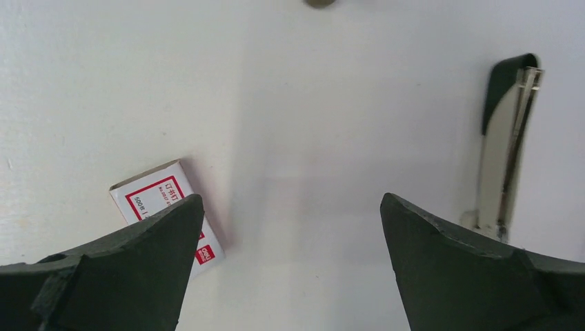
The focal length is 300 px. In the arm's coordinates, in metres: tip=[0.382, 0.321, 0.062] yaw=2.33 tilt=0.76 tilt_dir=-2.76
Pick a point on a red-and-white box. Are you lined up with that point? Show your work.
Red-and-white box: at (157, 187)
Going straight down, the gripper lands at: (266, 177)
Error right in the image ≈ -0.065 m
Error up in the image ≈ 0.001 m
Image right, in the arm's axes = (cos(yaw), sin(yaw)) = (cos(2.33), sin(2.33)) = (-0.688, 0.725)
Image up, in the arm's axes = (-sin(yaw), cos(yaw)) = (-0.725, -0.688)
Move = error right × image right + error up × image up = -0.065 × (-0.688, 0.725) + 0.001 × (-0.725, -0.688) = (0.044, -0.048) m
Target = tip + move = (0.382, 0.321) + (0.044, -0.048) = (0.426, 0.273) m
Length of the move = √(0.044² + (-0.048)²) = 0.065 m
Lined up (within 0.02 m)? 0.065 ≥ 0.02, so no
